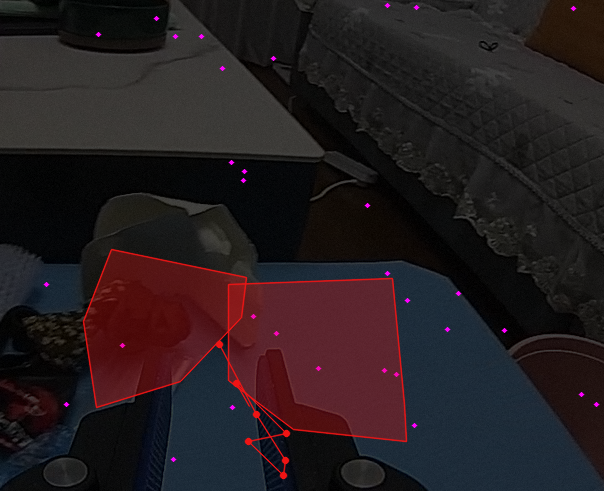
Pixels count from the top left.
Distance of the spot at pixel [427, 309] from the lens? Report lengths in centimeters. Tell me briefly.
47.3 cm.
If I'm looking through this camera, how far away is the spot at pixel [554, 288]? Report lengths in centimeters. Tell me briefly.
Roughly 83.5 cm from the viewpoint.
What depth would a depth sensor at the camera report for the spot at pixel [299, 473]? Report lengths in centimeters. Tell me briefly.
Around 8.3 cm.
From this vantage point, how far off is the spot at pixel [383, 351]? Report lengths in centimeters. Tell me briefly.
The depth is 41.4 cm.
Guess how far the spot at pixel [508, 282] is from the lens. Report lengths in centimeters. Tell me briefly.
Close to 95.4 cm.
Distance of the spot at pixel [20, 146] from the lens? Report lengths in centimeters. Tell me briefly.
I'd estimate 35.8 cm.
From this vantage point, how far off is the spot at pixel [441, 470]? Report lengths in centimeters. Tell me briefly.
The camera is 32.6 cm from the spot at pixel [441, 470].
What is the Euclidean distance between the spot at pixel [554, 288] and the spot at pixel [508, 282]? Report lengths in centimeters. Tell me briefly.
The distance is about 12.4 cm.
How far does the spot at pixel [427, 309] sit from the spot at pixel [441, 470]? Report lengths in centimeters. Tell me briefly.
Looks like 17.1 cm.
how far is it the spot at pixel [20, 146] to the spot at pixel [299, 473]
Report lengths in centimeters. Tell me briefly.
35.5 cm or so.
